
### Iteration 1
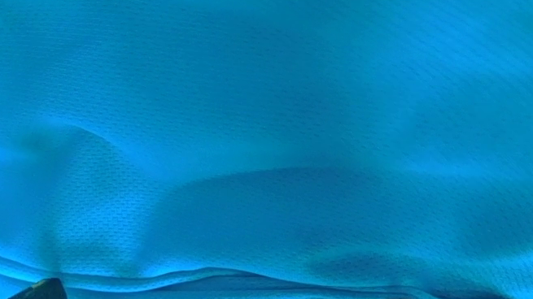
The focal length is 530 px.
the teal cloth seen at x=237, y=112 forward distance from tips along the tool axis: 0.013 meters

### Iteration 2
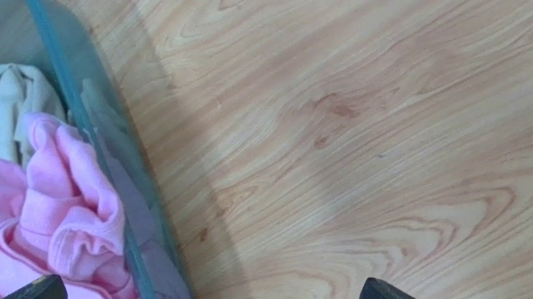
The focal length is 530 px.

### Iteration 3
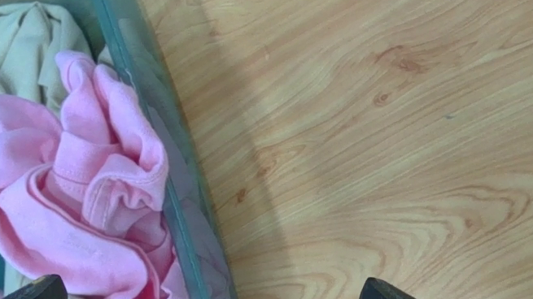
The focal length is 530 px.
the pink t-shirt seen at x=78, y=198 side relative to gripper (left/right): left
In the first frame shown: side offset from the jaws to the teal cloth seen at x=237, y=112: 0.006 meters to the right
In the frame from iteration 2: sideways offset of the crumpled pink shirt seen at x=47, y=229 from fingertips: 0.080 meters to the left
